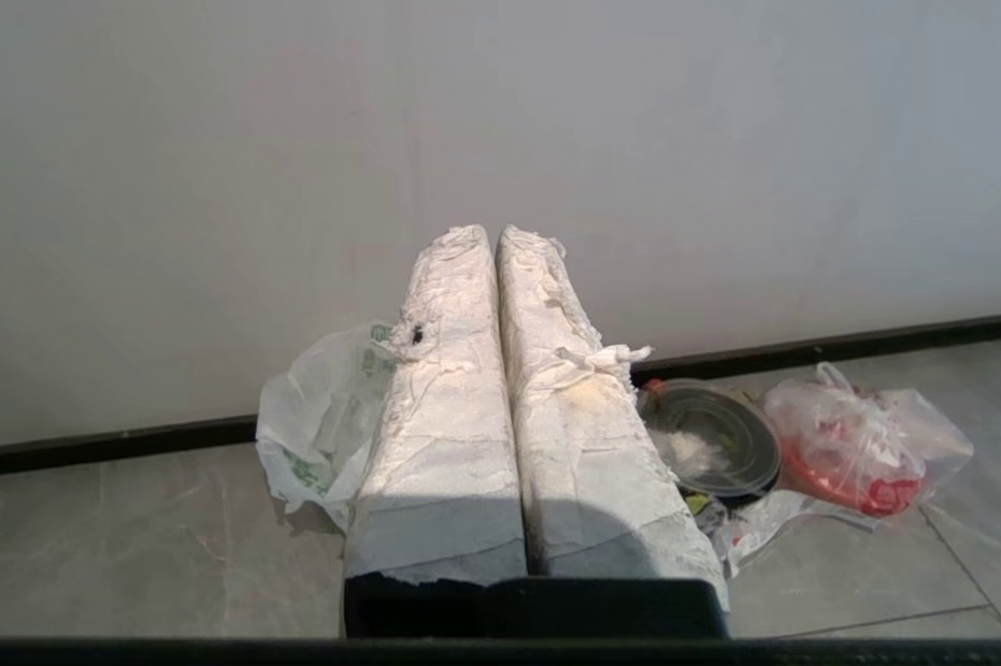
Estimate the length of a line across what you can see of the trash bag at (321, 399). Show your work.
Actual span: about 21.7 cm
Edge pixels: (290, 511), (341, 332)
Span in the image = sqrt((341 - 290)^2 + (511 - 332)^2) = 186 px
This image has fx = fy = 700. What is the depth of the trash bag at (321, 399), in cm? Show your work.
Depth = focal length * actual span / span in the image = 700 * 21.7 / 186 = 81.7 cm
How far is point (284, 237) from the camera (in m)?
0.781
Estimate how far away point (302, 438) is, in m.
0.794
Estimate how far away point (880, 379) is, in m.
1.009
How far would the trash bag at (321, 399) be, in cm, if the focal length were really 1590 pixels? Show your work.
Depth = focal length * actual span / span in the image = 1590 * 21.7 / 186 = 185.5 cm
